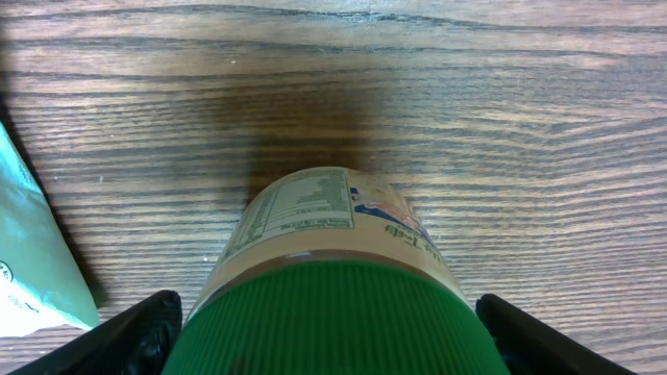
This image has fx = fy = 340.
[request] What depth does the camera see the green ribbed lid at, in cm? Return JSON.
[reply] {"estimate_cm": 5.3}
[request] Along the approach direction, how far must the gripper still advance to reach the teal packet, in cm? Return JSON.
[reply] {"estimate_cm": 1.2}
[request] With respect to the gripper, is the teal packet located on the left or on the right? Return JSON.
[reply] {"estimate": "left"}
